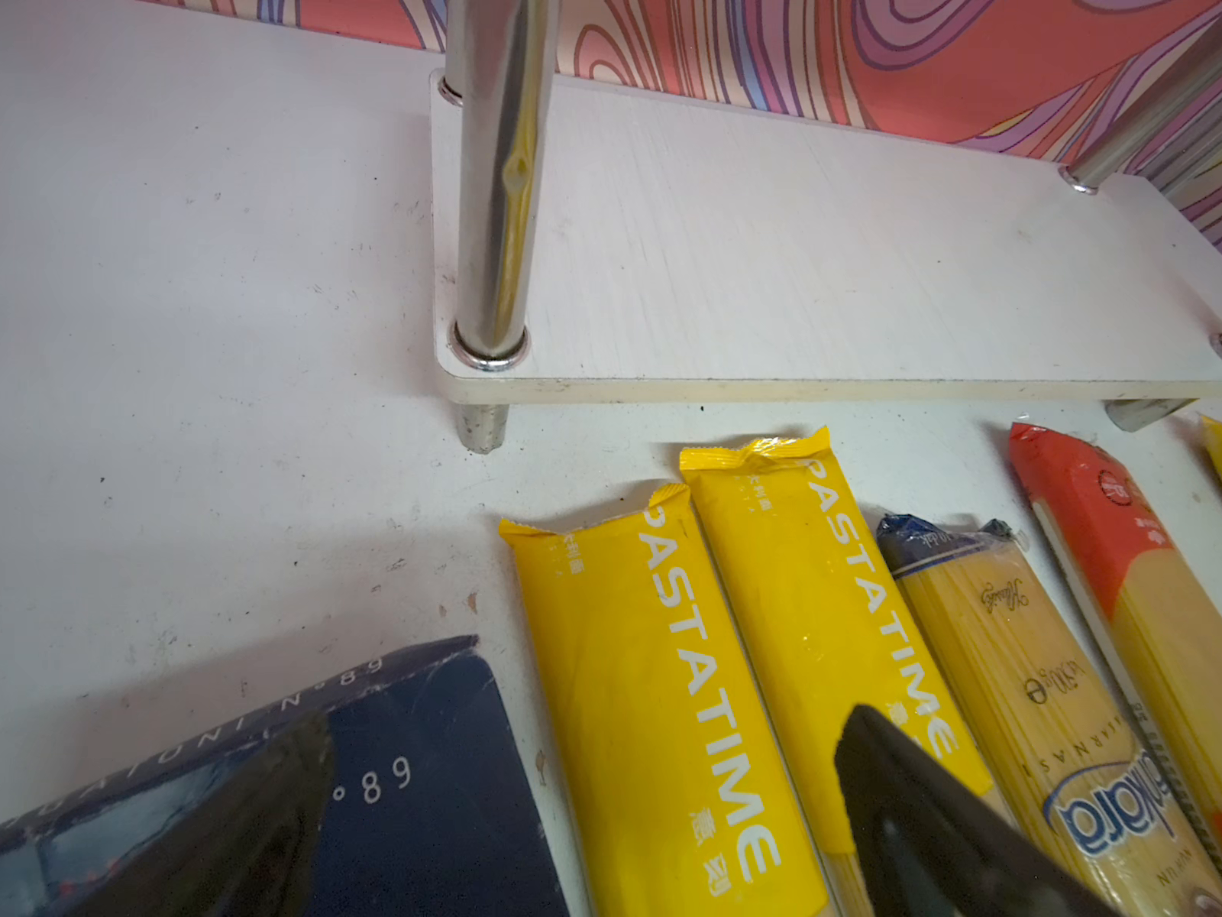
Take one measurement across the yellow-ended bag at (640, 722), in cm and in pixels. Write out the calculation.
Real size ≈ 7.9 cm
Edge pixels: (559, 743), (757, 693)
Apparent size = √((757 - 559)² + (743 - 693)²) = 204 px
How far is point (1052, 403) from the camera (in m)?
0.37
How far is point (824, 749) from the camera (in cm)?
19.9
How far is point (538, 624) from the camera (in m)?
0.20
